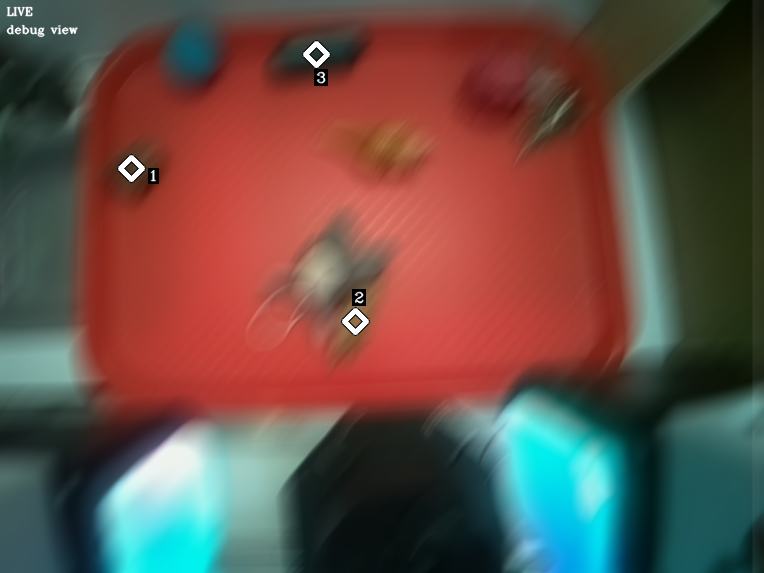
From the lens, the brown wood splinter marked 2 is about 303mm away.
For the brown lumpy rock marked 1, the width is 37mm.
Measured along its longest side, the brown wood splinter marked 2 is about 60mm.
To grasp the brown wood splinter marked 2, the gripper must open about 26mm.
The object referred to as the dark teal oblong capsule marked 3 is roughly 78mm long.
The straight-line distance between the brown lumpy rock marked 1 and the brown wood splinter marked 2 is 217mm.
